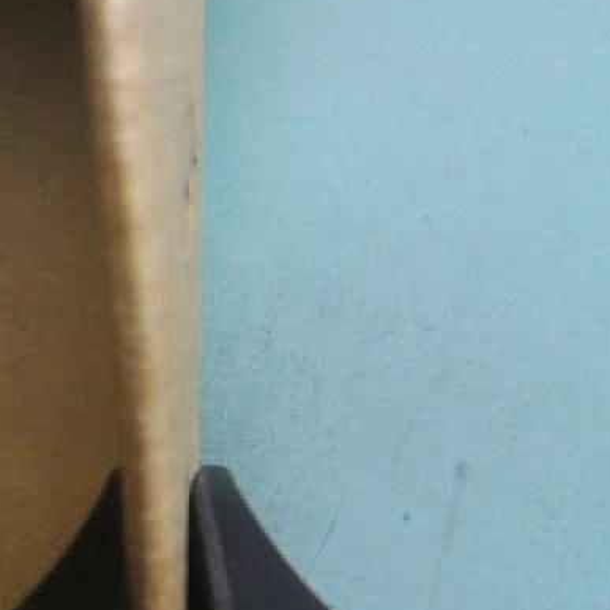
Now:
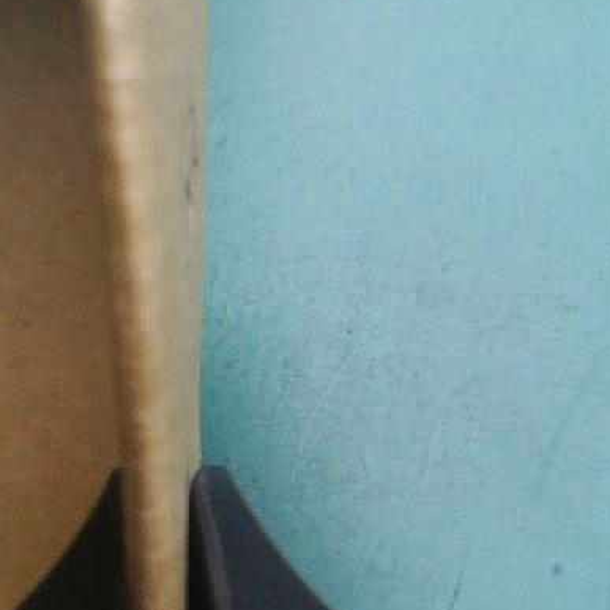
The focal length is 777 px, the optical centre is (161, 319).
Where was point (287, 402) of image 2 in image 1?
[217, 380]
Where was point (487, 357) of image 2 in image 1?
[368, 359]
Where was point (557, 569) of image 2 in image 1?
[406, 516]
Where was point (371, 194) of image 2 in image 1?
[293, 234]
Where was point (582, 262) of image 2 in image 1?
[441, 297]
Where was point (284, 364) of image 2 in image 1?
[217, 352]
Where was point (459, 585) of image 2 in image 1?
[333, 523]
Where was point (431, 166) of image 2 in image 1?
[338, 218]
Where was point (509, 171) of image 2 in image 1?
[395, 227]
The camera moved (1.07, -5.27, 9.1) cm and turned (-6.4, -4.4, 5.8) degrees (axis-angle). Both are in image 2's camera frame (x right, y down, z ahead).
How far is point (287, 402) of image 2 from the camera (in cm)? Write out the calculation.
Match in image 1: (217, 380)
Lens distortion: small
With the camera's turn undone = (217, 380) rotated by (6.4, 4.4, -5.8) degrees = (279, 284)
Disparity in y = 284 - 402 = -118 px
Pixels from centre = 284 - 319 = -35 px
Depth = (focal length × move down - pixels from centre × move ahead) / disparity = (777 × (-5.27) - (-35) × 9.1) / (-118) = (-4094.79 - (-318.5)) / (-118) = -3776.29 / (-118) = 32.0 cm
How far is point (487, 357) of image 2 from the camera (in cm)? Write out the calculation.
Match in image 1: (368, 359)
Lens distortion: small
With the camera's turn undone = (368, 359) rotated by (6.4, 4.4, -5.8) degrees = (432, 247)
Disparity in y = 247 - 357 = -110 px
Pixels from centre = 247 - 319 = -72 px
Depth = (focal length × move down - pixels from centre × move ahead) / disparity = (777 × (-5.27) - (-72) × 9.1) / (-110) = (-4094.79 - (-655.2)) / (-110) = -3439.59 / (-110) = 31.3 cm
